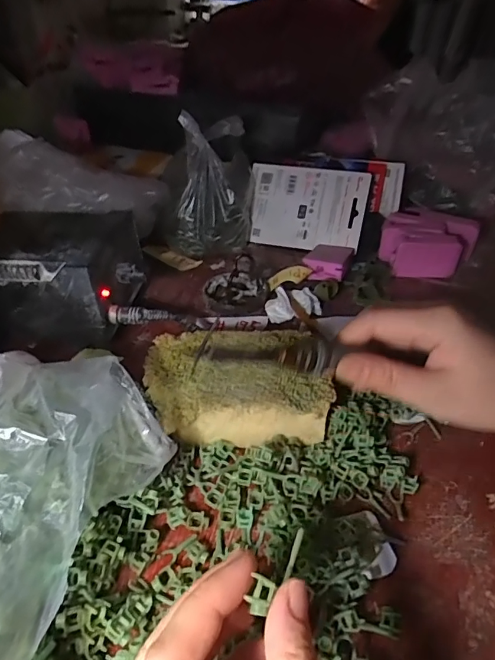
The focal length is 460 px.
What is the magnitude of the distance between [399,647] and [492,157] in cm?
64.2

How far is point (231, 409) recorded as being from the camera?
0.32m

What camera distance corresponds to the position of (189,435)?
1.099ft

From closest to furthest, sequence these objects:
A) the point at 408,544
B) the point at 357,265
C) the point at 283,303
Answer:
the point at 408,544, the point at 283,303, the point at 357,265

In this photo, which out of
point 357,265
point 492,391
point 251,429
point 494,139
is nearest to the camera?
point 492,391

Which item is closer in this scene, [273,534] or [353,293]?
[273,534]

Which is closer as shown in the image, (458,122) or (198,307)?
(198,307)

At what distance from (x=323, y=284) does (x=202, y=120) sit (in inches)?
11.83

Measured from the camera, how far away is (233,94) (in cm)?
63.0

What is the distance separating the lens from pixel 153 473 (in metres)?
0.28

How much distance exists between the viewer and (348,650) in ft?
0.77

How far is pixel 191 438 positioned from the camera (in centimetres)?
33.7

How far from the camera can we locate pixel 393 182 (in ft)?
2.03

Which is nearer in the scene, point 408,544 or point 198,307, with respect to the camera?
point 408,544

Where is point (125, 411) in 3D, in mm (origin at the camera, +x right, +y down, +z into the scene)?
(-72, 48, 268)

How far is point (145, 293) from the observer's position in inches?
19.50

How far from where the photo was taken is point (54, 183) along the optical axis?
1.593 ft

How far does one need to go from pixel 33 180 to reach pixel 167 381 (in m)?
0.29

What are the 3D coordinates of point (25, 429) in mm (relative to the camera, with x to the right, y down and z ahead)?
(-121, 54, 248)

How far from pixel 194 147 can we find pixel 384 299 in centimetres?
27.5

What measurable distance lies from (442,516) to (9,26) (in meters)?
1.74

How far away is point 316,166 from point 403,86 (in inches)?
6.59

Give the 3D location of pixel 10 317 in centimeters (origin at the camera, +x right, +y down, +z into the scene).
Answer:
(-20.9, -1.1, 40.4)
